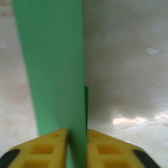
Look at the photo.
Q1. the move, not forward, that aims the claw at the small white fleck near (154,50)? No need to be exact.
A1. 6 cm to the right and 5 cm up

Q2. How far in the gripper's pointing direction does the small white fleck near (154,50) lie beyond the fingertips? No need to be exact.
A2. 3 cm

